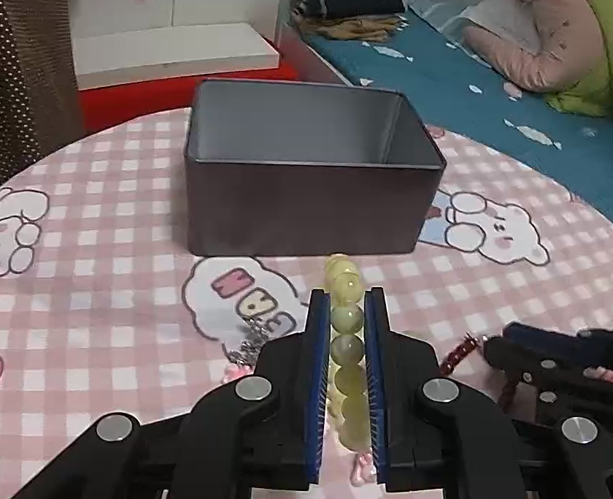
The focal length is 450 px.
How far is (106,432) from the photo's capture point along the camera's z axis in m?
0.071

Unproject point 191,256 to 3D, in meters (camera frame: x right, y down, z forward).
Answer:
(-0.068, 0.005, 0.263)

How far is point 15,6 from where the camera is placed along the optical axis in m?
0.549

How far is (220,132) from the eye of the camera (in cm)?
30.8

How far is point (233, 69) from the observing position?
122.5 centimetres

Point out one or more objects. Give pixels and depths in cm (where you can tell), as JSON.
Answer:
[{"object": "pale yellow-green bead bracelet", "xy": [346, 343]}, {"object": "open grey tin box", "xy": [308, 167], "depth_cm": 22.7}, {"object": "bed", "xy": [531, 108], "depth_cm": 118.6}]

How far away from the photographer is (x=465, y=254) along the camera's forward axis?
294 mm

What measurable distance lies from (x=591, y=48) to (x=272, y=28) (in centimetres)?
110.6

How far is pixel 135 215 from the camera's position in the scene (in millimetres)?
279

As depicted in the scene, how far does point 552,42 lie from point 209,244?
53.71 inches

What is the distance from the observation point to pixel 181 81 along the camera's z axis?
3.772ft

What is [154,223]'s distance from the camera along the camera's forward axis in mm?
278

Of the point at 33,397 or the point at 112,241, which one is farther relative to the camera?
the point at 112,241

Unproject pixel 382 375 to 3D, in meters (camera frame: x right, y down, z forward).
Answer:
(0.015, 0.026, 0.090)

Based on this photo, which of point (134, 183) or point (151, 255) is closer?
point (151, 255)

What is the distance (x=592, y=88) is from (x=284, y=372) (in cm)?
149.9

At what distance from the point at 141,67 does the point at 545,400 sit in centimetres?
122.9

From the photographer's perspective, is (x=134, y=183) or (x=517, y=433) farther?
(x=134, y=183)
